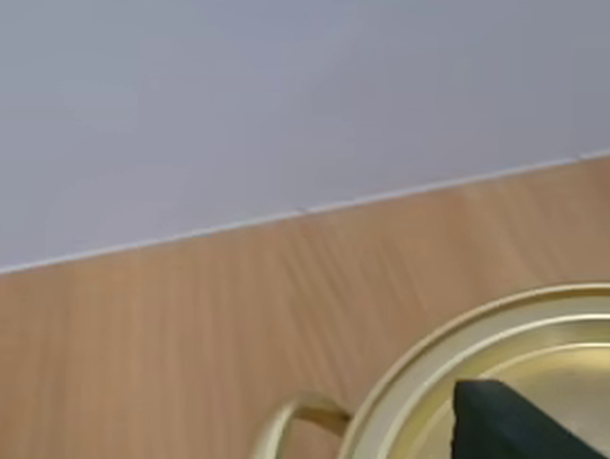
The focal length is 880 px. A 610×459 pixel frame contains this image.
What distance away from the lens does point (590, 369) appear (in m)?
0.279

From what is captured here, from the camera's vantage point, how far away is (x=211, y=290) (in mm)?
417

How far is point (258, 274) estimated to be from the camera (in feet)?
1.375

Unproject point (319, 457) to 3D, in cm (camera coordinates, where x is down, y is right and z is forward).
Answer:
(8.9, 0.6, 34.6)

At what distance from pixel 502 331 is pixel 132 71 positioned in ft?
0.617

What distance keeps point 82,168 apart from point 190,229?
0.214 ft

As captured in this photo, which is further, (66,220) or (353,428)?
(66,220)

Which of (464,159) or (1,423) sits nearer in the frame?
(1,423)

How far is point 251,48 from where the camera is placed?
0.368m

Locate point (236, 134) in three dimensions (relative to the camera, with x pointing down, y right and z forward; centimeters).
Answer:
(-4.3, -3.1, 40.0)

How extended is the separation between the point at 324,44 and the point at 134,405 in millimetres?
174

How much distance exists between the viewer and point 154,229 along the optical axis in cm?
43.7

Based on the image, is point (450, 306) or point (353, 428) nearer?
point (353, 428)

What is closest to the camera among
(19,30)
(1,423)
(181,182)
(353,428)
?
(353,428)

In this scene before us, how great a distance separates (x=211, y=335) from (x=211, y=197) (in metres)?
0.069

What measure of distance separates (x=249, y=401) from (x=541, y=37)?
20.2 cm

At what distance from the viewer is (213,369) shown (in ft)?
1.265

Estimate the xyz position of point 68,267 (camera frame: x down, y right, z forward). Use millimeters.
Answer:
(19, -119, 441)

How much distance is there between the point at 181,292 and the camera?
1.372 feet

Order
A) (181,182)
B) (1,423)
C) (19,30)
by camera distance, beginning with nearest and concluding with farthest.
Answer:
(19,30) < (1,423) < (181,182)

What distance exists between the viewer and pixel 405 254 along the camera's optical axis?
1.362ft

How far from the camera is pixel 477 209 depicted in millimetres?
428

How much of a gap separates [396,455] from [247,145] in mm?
187
